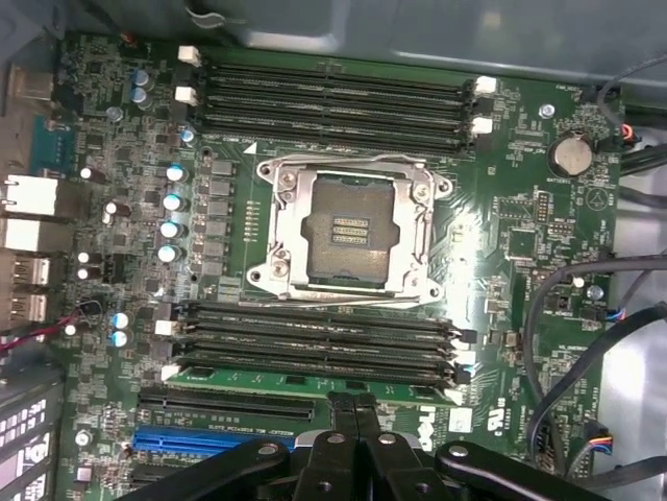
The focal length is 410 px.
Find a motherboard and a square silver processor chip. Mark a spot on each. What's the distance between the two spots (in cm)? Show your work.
Motherboard: at (306, 227), depth ≈ 21.6 cm
Square silver processor chip: at (350, 223), depth ≈ 21.7 cm
Difference in the image plane ≈ 2.3 cm
Depth difference = 21.7 − 21.6 = 0.1 cm
Total distance = √(difference in the image plane² + depth difference²) = √(2.3² + 0.1²) = 2.3 cm
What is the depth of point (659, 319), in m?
0.225
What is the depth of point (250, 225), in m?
0.218
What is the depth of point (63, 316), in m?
0.216
